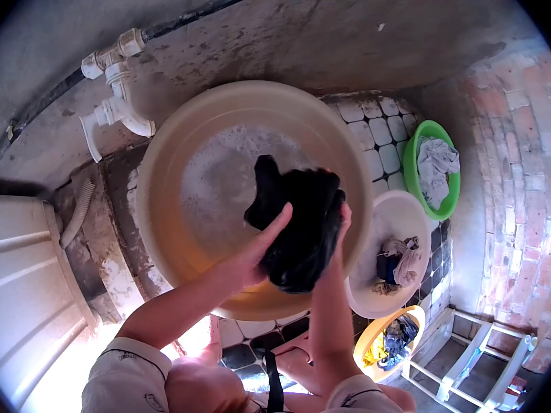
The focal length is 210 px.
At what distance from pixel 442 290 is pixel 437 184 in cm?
60.7

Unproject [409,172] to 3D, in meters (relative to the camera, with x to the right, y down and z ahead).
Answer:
(0.440, -0.111, 0.583)

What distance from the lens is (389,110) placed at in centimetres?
63.9

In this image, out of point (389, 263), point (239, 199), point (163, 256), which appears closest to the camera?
point (163, 256)

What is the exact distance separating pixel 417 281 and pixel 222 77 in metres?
0.756

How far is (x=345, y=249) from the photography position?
1.369ft

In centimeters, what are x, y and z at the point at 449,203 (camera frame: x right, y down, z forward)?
(68.1, -1.3, 61.3)

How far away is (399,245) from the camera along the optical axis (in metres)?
0.582

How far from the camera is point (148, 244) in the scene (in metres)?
0.302

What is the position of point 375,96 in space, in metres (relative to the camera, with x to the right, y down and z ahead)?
(0.361, -0.394, 0.622)

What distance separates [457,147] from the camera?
2.052ft

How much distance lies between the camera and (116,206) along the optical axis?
1.376ft

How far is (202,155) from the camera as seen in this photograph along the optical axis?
436mm

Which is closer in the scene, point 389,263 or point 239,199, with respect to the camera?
point 239,199

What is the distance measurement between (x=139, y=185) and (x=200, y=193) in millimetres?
158

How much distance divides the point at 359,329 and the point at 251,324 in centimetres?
38.9

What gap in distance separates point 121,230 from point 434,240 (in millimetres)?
1119

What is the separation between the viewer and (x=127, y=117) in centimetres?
15.7

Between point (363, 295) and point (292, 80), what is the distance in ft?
2.068

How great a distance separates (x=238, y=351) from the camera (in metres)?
0.510

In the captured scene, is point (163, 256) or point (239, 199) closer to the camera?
point (163, 256)

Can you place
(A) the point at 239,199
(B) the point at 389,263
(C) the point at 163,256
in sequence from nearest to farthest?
(C) the point at 163,256 → (A) the point at 239,199 → (B) the point at 389,263
